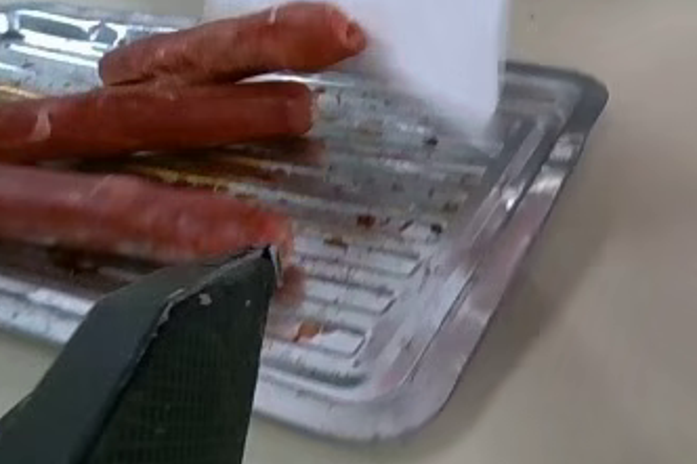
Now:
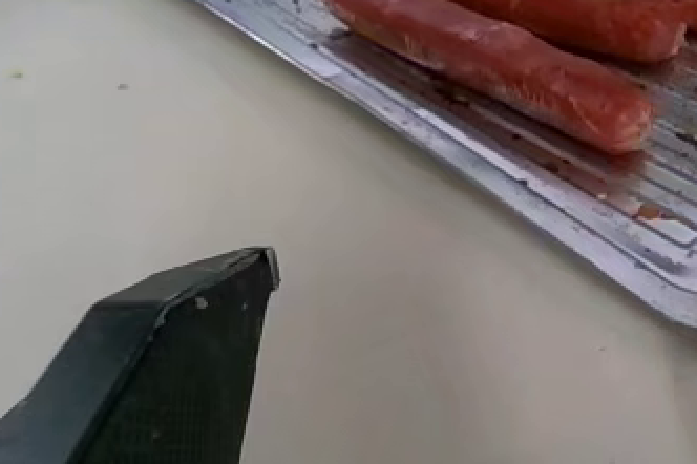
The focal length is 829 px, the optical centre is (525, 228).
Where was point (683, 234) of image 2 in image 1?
[347, 343]
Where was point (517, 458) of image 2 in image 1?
out of view
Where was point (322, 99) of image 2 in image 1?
out of view
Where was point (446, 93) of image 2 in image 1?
[68, 264]
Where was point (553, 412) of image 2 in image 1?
out of view
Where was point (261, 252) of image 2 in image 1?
on the gripper
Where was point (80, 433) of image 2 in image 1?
on the gripper
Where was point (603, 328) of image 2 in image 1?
out of view
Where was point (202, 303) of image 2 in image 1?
on the gripper
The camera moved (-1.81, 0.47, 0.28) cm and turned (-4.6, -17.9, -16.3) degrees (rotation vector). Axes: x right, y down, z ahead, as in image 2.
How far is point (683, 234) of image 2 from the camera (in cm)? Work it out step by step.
Match in image 1: (347, 343)
Lens distortion: small
With the camera's turn undone = (347, 343) rotated by (4.6, 17.9, 16.3) degrees = (591, 258)
Disparity in x = 591 - 683 = -92 px
Pixels from centre = 591 - 525 = 66 px
Depth = (focal length * move right - pixels from centre * move ahead) / disparity = (829 * (-1.81) - 66 * 0.28) / (-92) = (-1500.49 - 18.48) / (-92) = -1518.97 / (-92) = 16.5 cm
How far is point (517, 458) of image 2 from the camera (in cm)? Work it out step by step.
Match in image 1: out of view, so can't triangulate
Estimated depth ≈ 12.2 cm
